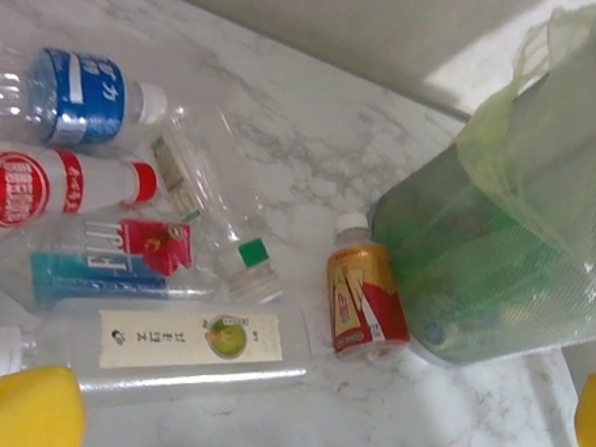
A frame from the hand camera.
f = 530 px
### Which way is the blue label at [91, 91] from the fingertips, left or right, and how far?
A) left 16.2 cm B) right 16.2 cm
A

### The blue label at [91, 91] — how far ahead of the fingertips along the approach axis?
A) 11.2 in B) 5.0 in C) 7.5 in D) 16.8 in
A

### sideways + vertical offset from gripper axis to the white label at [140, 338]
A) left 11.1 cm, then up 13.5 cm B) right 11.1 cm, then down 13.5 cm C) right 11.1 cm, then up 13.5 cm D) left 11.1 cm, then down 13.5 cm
D

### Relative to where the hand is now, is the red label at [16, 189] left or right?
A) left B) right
A

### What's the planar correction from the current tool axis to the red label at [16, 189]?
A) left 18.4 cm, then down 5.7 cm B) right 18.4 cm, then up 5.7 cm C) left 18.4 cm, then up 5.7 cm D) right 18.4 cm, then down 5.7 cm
A

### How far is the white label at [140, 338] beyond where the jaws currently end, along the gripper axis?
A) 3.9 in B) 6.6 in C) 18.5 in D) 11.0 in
B

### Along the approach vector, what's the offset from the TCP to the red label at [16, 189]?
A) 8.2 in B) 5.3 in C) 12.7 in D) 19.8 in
A

